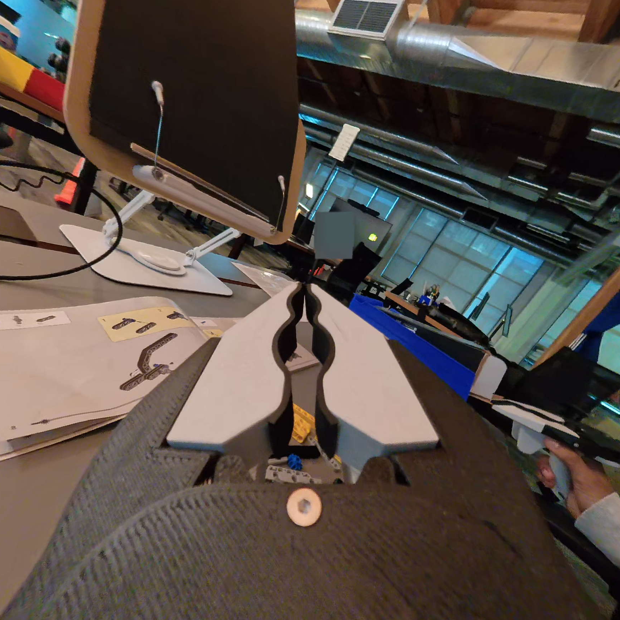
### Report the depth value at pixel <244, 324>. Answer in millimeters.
102 millimeters

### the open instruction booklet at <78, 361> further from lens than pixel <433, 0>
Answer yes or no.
No

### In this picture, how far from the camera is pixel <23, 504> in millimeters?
132 millimeters

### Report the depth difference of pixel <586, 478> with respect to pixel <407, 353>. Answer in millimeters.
291 millimeters

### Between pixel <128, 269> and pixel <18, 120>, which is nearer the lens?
Pixel <128, 269>

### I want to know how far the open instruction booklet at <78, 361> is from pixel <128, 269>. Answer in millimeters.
221 millimeters

